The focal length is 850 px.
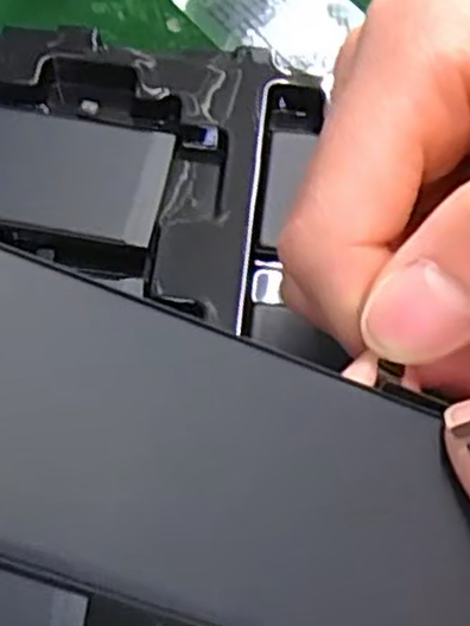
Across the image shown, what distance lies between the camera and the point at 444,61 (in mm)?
141

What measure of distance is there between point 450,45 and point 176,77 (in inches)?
5.11

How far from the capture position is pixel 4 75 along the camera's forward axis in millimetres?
255

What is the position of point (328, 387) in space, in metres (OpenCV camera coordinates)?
(0.014, 0.011, 0.130)

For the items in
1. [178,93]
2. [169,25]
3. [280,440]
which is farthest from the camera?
[169,25]

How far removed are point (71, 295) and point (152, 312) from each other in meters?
0.012

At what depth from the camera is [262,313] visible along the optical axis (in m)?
0.230

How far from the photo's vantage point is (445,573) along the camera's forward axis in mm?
119

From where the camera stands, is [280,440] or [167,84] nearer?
[280,440]

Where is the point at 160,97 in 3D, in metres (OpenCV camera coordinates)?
(-0.023, -0.065, 0.255)

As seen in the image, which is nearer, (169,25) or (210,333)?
(210,333)

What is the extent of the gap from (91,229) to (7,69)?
0.064 meters

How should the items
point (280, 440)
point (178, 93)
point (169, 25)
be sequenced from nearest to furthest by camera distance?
point (280, 440) → point (178, 93) → point (169, 25)

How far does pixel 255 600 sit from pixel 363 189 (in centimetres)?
7.0

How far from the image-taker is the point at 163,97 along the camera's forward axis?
0.255 metres

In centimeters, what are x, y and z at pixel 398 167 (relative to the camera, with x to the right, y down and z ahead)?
(2.7, -2.4, 14.3)

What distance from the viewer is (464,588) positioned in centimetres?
11.8

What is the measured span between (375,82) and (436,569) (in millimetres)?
79

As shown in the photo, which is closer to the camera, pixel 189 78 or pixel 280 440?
pixel 280 440

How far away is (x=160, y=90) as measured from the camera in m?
0.254

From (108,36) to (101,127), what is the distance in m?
0.092

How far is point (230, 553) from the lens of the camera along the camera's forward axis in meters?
0.108

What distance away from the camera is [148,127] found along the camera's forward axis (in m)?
0.256
